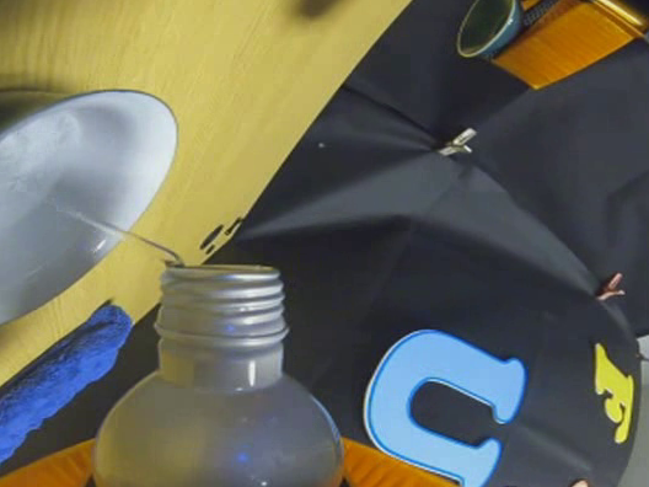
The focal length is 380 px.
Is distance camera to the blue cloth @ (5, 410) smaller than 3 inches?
no
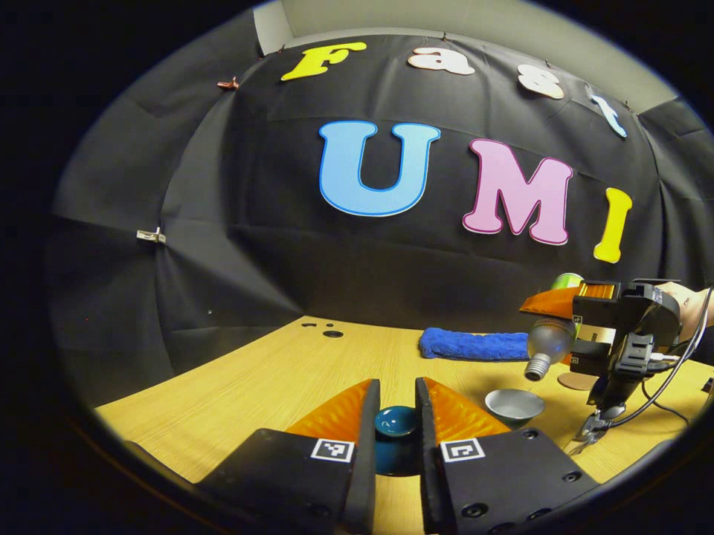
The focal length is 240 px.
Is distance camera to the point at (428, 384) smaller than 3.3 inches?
no
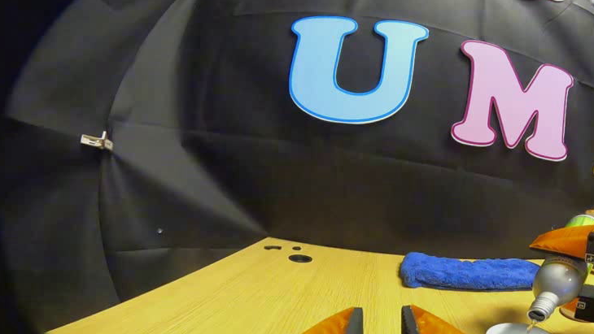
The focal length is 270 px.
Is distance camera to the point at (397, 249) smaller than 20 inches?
no
